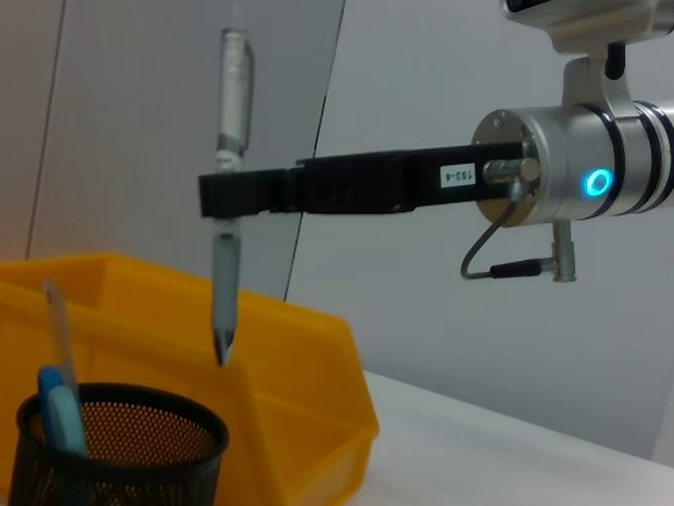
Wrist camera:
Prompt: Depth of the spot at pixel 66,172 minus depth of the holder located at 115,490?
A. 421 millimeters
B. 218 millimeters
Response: B.

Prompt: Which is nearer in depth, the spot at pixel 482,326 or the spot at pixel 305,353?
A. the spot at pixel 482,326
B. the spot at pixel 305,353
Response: B.

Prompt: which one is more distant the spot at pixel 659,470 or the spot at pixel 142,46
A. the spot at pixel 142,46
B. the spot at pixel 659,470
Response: B.

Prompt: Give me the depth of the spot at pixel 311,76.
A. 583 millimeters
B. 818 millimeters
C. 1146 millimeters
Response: B.

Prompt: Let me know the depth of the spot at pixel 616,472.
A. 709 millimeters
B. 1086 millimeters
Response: A.

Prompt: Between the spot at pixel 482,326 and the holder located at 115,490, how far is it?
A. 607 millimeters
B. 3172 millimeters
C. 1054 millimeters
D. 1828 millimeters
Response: A.

